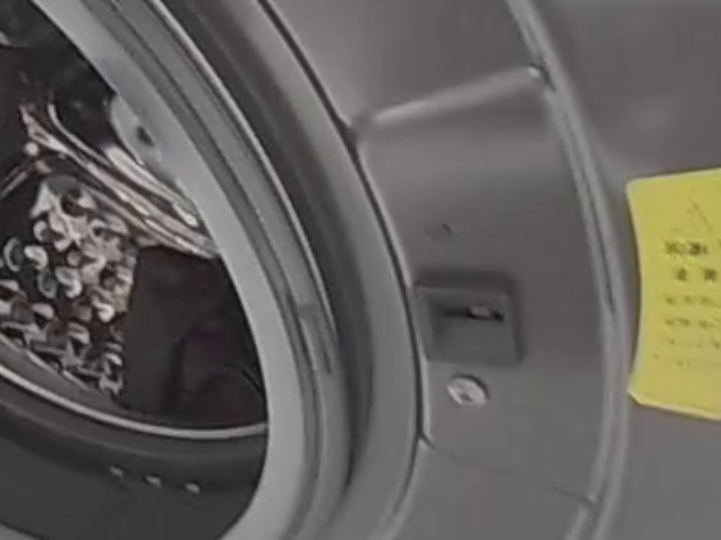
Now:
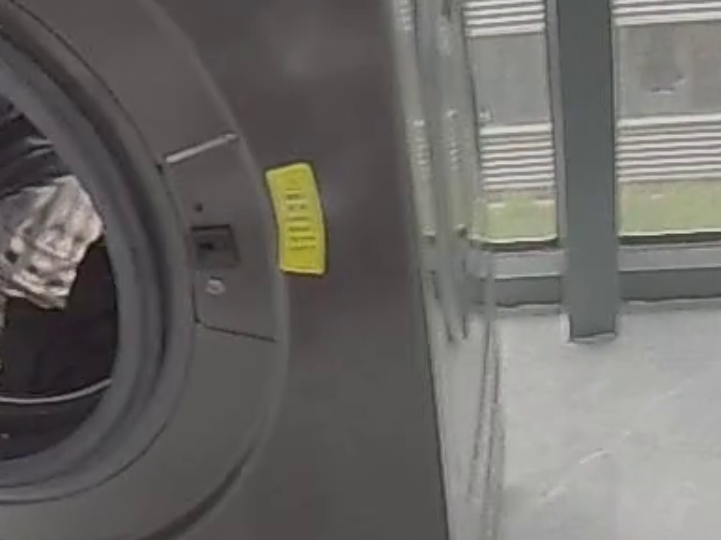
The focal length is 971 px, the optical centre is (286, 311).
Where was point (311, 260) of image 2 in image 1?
[712, 387]
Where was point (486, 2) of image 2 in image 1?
out of view
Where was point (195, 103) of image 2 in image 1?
out of view
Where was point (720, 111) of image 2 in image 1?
out of view
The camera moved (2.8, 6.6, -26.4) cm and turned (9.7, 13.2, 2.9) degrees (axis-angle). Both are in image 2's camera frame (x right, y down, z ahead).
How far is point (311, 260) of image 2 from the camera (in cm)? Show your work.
Match in image 1: (712, 387)
Lens distortion: too large to triangulate
Estimated depth ≈ 44.9 cm
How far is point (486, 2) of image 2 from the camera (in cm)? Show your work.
Match in image 1: out of view, so can't triangulate
Estimated depth ≈ 112.1 cm
